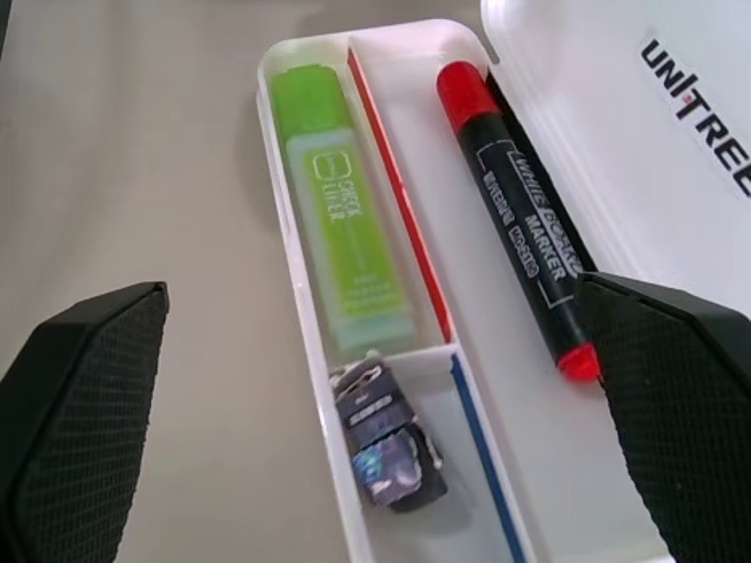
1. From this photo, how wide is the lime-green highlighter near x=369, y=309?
0.022m.
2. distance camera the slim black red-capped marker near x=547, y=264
0.177m.
